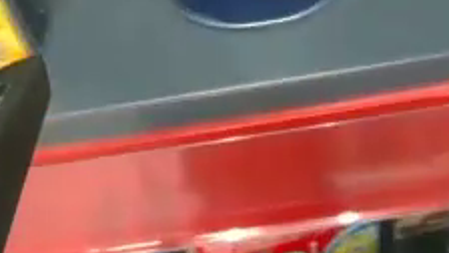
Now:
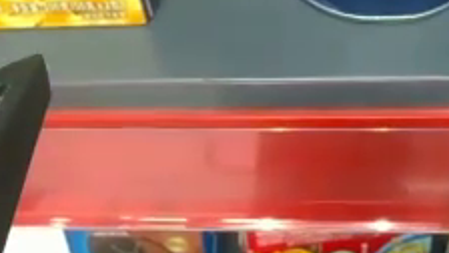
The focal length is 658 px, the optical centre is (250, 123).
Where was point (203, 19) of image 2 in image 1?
[87, 49]
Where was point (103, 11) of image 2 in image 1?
out of view
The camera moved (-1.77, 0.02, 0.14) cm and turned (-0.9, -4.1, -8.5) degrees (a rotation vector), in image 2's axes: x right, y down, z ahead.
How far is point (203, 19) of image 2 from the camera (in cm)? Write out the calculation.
Same point in image 1: (87, 49)
Lens distortion: small
Without the rotation = (87, 49) rotated by (0.9, 4.1, 8.5) degrees = (149, 20)
Parallax in x = 149 - 203 = -54 px
Pixels from centre = 149 - 250 = -101 px
Depth = (focal length * move right - pixels from centre * move ahead) / parallax = (658 * (-1.77) - (-101) * 0.14) / (-54) = (-1164.66 - (-14.14)) / (-54) = -1150.52 / (-54) = 21.3 cm
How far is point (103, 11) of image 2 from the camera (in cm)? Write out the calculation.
Same point in image 1: out of view, so can't triangulate
Depth by eye: about 20.8 cm
